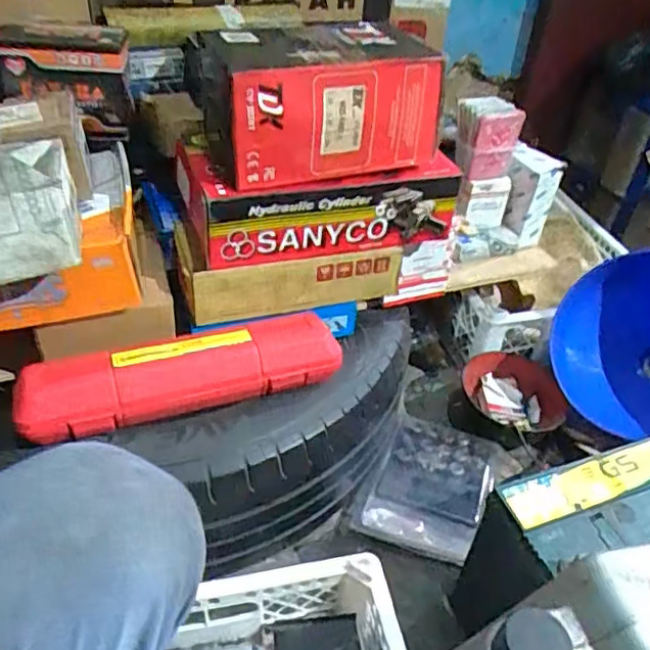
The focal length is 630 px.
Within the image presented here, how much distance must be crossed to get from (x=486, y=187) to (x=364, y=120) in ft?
1.025

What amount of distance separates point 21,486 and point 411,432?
580 millimetres

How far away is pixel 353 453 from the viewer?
67.5cm

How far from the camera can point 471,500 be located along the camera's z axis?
75.6 cm

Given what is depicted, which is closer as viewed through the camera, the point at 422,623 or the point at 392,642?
the point at 392,642

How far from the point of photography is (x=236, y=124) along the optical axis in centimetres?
51.5

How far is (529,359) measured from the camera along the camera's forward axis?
0.947 m

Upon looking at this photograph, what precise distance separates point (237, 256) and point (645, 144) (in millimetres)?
775

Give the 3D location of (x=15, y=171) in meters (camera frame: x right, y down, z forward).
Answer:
(-0.218, -0.109, 0.445)

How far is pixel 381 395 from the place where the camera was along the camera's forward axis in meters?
0.687

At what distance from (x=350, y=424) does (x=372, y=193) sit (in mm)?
234

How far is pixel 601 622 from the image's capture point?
0.381 metres

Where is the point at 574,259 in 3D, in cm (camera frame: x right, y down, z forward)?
(40.4, -10.7, 102.0)

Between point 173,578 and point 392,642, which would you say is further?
point 392,642

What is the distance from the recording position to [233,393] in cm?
59.2

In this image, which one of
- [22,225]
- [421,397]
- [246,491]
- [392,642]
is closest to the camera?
[22,225]

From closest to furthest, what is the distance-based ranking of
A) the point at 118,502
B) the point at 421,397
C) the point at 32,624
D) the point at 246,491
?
the point at 32,624, the point at 118,502, the point at 246,491, the point at 421,397

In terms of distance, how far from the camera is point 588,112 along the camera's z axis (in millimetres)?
1148

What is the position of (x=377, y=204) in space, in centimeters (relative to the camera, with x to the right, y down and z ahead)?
(5.1, -11.7, 61.4)

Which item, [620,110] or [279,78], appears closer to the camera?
[279,78]

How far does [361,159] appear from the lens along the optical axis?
0.595 m

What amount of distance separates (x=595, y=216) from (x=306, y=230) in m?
0.733

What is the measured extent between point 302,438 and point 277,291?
0.481 ft
